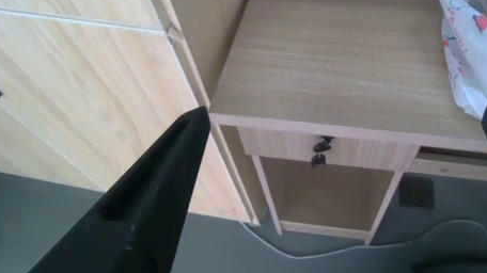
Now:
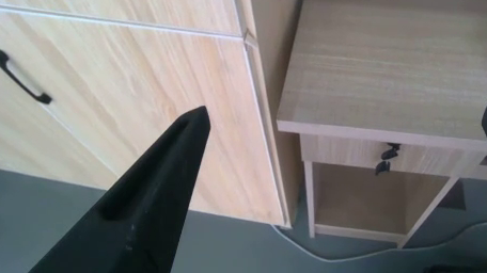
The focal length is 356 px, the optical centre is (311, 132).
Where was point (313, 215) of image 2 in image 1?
[275, 212]
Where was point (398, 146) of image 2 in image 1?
[331, 139]
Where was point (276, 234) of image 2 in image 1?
[245, 231]
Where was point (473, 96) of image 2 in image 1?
[404, 90]
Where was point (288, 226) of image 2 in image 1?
[256, 223]
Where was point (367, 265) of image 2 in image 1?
[334, 261]
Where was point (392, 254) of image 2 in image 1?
[360, 251]
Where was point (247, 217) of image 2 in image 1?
[213, 213]
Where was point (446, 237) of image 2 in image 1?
[413, 234]
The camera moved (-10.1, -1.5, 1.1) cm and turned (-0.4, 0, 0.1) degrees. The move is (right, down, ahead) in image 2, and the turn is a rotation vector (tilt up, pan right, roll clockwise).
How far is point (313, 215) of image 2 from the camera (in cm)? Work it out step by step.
In image 1: (275, 212)
Lens distortion: small
Corrected for the turn = (275, 212) rotated by (0.4, 0, -0.1) degrees = (275, 209)
Parallax in x = 275 − 313 = -38 px
Pixels from centre = 275 − 311 = -36 px
Depth = (focal length × move right − pixels from centre × move ahead) ÷ parallax = (356 × (-10.1) − (-36) × 1.1) ÷ (-38) = (-3595.6 − (-39.6)) ÷ (-38) = -3556 ÷ (-38) = 93.6 cm
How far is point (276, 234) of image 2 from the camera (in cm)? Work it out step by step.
In image 1: (245, 231)
Lens distortion: small
Corrected for the turn = (245, 231) rotated by (0.4, 0, -0.1) degrees = (245, 228)
Parallax in x = 245 − 276 = -31 px
Pixels from centre = 245 − 311 = -66 px
Depth = (focal length × move right − pixels from centre × move ahead) ÷ parallax = (356 × (-10.1) − (-66) × 1.1) ÷ (-31) = (-3595.6 − (-72.6)) ÷ (-31) = -3523 ÷ (-31) = 113.6 cm
